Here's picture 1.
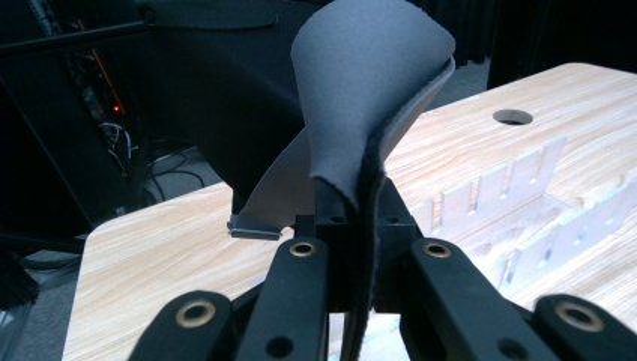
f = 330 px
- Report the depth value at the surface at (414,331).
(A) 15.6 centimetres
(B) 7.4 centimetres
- B
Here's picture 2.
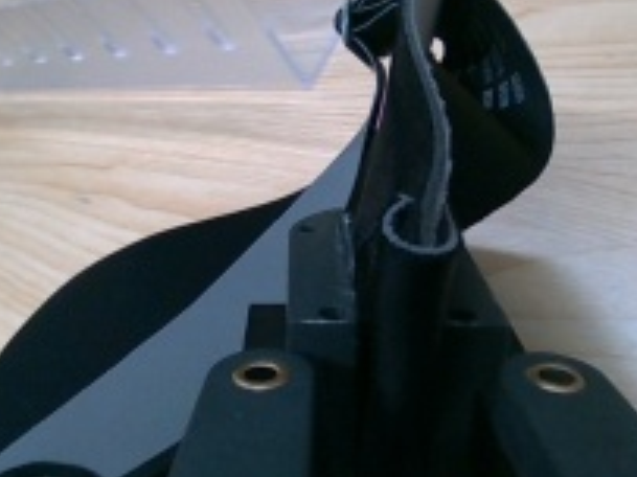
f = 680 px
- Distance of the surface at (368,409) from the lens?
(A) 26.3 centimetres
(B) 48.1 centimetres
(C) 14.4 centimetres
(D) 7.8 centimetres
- D
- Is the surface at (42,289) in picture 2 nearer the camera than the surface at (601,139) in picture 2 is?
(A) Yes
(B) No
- B
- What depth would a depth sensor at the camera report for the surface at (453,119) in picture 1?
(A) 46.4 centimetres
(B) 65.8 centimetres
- A
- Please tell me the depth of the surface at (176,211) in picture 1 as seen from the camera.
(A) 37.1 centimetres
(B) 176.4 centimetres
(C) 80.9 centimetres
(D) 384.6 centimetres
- A
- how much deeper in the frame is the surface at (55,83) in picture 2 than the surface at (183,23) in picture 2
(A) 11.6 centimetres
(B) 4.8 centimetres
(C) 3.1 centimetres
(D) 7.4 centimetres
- A
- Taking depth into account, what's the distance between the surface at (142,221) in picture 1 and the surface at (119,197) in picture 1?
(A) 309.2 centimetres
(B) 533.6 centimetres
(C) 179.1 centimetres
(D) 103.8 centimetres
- D
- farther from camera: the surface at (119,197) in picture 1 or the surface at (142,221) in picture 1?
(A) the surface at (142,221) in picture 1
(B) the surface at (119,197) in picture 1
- B
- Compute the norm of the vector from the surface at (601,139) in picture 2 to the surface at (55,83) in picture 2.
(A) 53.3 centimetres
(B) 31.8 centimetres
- B
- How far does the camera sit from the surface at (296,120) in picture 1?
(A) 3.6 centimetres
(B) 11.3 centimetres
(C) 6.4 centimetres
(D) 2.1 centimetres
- B
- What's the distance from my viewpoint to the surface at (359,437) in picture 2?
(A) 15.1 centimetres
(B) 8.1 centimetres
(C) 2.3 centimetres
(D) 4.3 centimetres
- B
